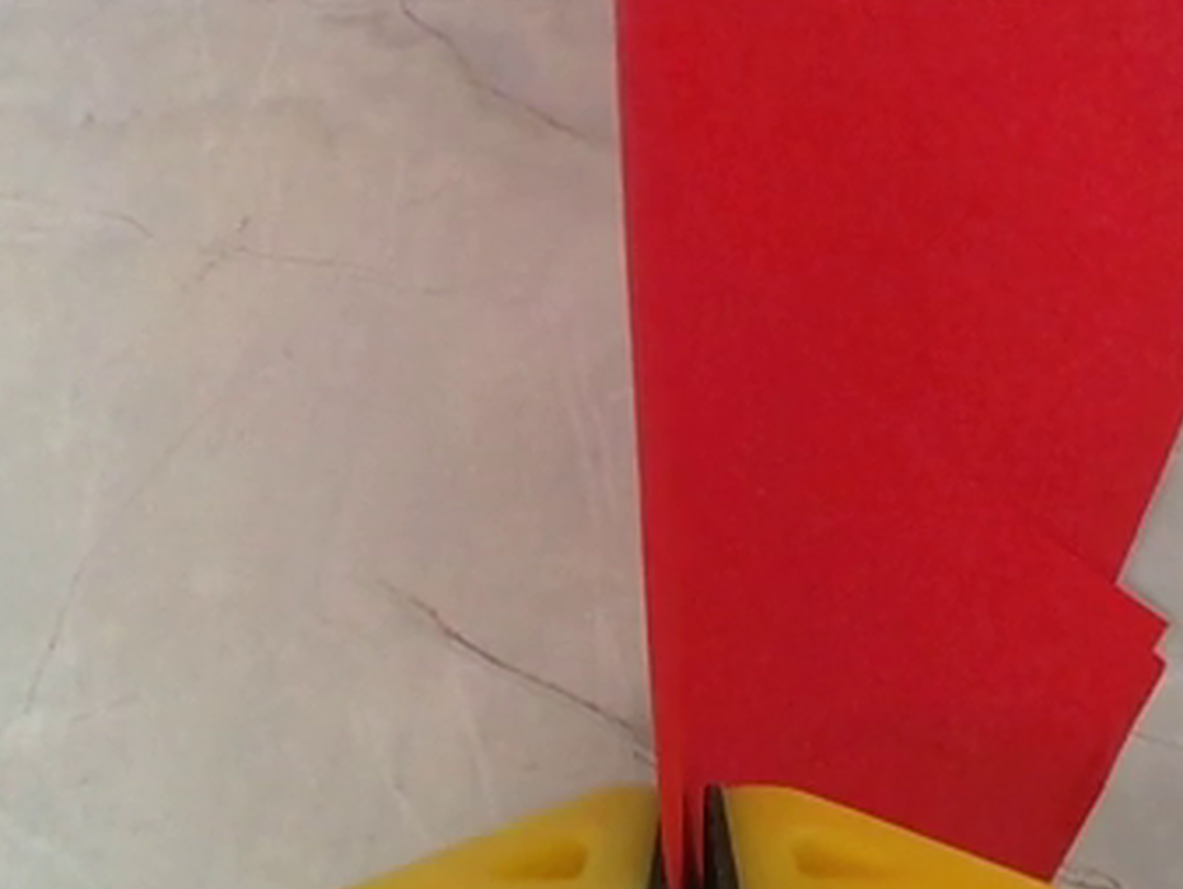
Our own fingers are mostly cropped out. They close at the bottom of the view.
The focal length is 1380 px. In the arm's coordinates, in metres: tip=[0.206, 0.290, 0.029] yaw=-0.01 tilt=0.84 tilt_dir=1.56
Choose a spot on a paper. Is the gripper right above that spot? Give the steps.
Paper: pixel (971, 124)
Where the gripper would land: (693, 861)
Gap right in the image ≈ 0.028 m
Gap up in the image ≈ 0.067 m
Image right, in the arm's axes = (cos(yaw), sin(yaw)) = (cos(-0.01), sin(-0.01)) = (1.000, -0.010)
Image up, in the arm's axes = (-sin(yaw), cos(yaw)) = (0.010, 1.000)
Move = gap right × image right + gap up × image up = 0.028 × (1.000, -0.010) + 0.067 × (0.010, 1.000) = (0.029, 0.067) m
Target = tip + move = (0.206, 0.290) + (0.029, 0.067) = (0.235, 0.357) m
Distance to move = √(0.029² + 0.067²) = 0.073 m
Lined up (within 0.02 m)? 0.073 ≥ 0.02, so no
